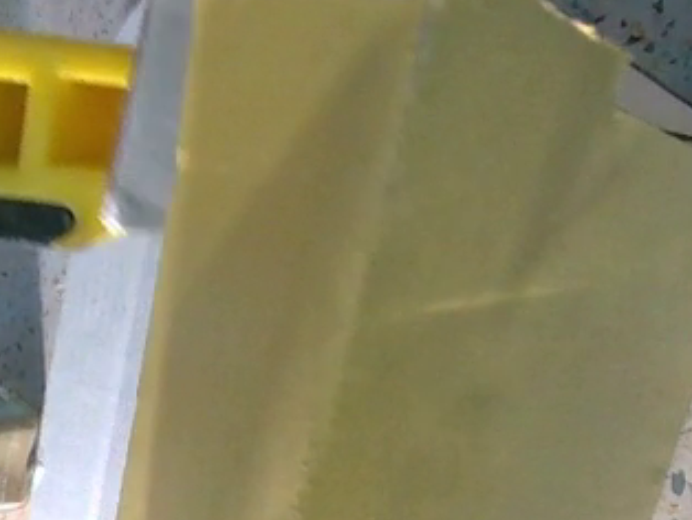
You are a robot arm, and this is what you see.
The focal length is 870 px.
Relative to the camera, the folded yellow wall @ (422, 384) sits at a depth of 3 inches.
Relative to the camera, the spot at (446, 472) sits at a depth of 4 inches.
Relative to the camera, the spot at (457, 318) sits at a depth of 3 inches.
Relative to the camera, the spot at (212, 287) sits at a depth of 3 inches.
Relative to the camera, the spot at (250, 65) sits at a depth of 3 inches.
Relative to the camera, the spot at (461, 505) sits at a depth of 4 inches.
Of the spot at (347, 435) and the spot at (47, 203), the more distant from the viewpoint is the spot at (47, 203).
